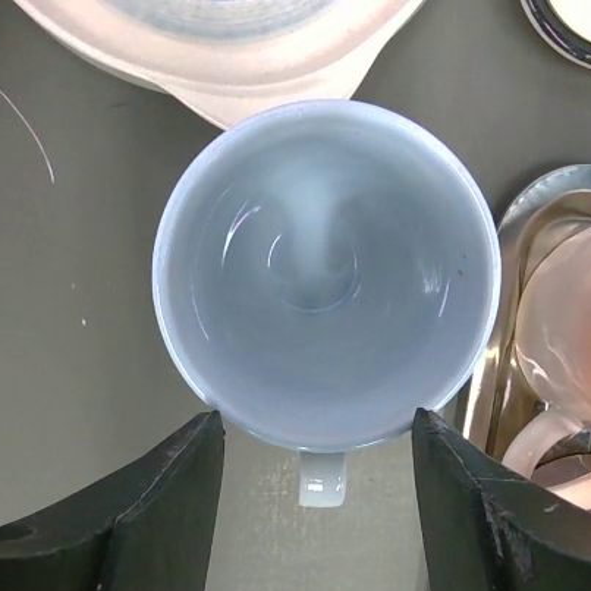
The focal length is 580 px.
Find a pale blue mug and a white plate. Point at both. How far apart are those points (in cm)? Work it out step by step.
Pale blue mug: at (327, 279), depth ≈ 19.7 cm
White plate: at (261, 66), depth ≈ 20.2 cm
Gap in the image plane ≈ 8.0 cm
Depth gap = 20.2 − 19.7 = 0.5 cm
Distance = √(gap in the image plane² + depth gap²) = √(8.0² + 0.5²) = 8.0 cm
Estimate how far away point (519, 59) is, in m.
0.221
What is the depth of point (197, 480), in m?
0.117
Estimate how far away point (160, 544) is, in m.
0.093
